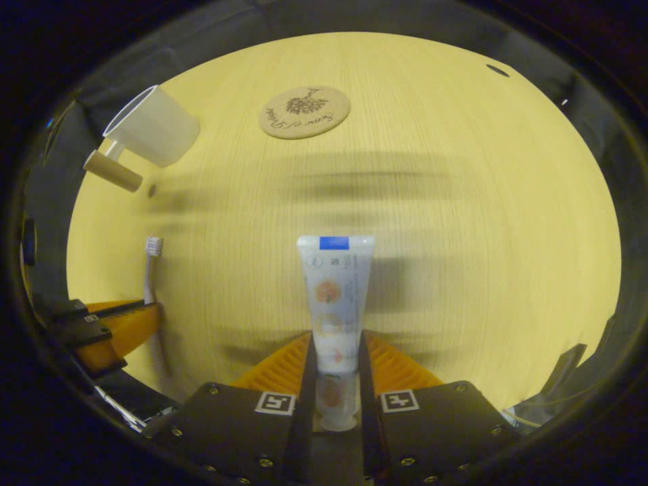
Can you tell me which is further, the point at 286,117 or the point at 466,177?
the point at 286,117

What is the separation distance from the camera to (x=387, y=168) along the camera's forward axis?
0.16 m

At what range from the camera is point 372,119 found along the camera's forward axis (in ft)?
0.55

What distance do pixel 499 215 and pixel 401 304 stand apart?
0.386ft

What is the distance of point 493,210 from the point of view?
5.40 inches

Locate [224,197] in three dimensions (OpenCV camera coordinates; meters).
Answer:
(-0.085, -0.044, 0.168)

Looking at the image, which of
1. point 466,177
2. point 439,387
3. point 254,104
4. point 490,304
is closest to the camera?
point 439,387

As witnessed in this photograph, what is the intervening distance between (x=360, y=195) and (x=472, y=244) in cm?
9.5

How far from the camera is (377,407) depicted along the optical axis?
2.28 inches

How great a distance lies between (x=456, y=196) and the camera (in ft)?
0.47

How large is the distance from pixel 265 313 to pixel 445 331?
0.13 m

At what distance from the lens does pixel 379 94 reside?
0.18 meters

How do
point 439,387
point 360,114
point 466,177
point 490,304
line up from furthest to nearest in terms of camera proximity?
point 360,114 > point 466,177 > point 490,304 > point 439,387

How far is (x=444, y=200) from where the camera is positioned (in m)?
0.14

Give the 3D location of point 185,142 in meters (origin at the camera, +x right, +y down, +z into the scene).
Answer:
(-0.150, -0.123, 0.174)

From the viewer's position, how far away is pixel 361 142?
16.4cm

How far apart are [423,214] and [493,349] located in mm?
141

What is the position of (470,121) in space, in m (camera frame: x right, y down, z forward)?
(0.151, -0.149, 0.156)

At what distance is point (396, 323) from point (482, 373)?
0.347 ft

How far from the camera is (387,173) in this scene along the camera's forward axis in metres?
0.15

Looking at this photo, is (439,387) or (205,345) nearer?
(439,387)

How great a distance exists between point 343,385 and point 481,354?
0.11 meters
